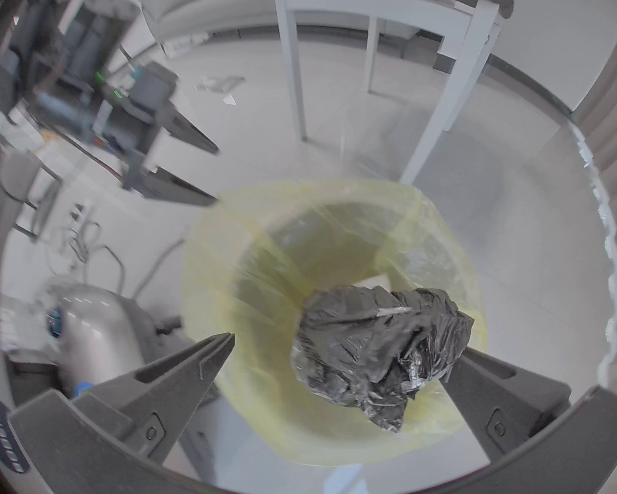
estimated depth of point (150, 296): 31.8 cm
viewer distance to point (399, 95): 48.9 cm
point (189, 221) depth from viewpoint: 35.3 cm
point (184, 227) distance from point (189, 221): 1.6 cm
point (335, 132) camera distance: 42.7 cm
